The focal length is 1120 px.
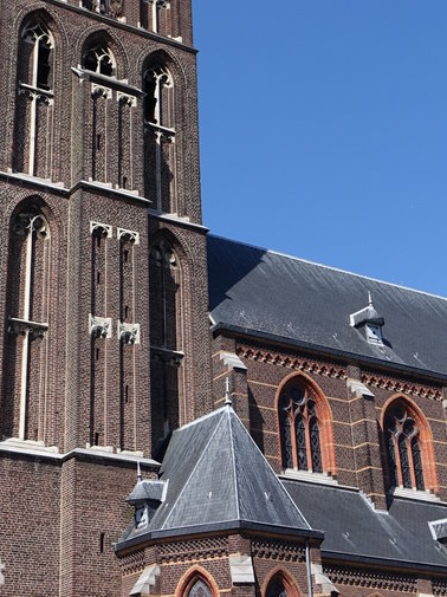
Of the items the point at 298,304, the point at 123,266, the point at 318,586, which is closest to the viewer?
the point at 318,586

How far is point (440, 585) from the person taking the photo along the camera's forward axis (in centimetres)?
3020

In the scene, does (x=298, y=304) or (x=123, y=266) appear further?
(x=298, y=304)

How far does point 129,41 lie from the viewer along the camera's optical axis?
112ft

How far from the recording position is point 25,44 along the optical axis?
32134 mm

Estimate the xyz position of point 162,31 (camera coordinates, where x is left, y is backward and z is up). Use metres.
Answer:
(1.97, -35.84, 8.71)

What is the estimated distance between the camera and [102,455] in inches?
1095

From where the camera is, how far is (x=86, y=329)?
2893cm

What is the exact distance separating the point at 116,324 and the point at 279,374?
5.68 metres

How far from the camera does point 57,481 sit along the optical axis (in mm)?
27526

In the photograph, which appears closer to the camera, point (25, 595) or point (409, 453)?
point (25, 595)

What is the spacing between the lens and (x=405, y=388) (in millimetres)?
35956

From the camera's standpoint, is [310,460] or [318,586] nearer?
[318,586]

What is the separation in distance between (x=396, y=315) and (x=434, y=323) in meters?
1.88

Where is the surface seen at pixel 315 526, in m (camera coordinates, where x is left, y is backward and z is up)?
(-2.27, -29.15, -5.75)

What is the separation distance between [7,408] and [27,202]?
586 centimetres

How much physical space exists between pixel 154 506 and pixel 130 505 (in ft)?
2.78

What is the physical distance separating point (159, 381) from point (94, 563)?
19.6 feet

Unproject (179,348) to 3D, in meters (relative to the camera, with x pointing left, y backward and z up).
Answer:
(1.27, -31.61, -1.38)

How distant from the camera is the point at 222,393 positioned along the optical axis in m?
31.1

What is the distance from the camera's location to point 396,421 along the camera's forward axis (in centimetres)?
3559

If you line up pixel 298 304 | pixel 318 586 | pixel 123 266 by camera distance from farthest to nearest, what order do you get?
pixel 298 304 → pixel 123 266 → pixel 318 586

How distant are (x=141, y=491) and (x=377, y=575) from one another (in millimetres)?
6559
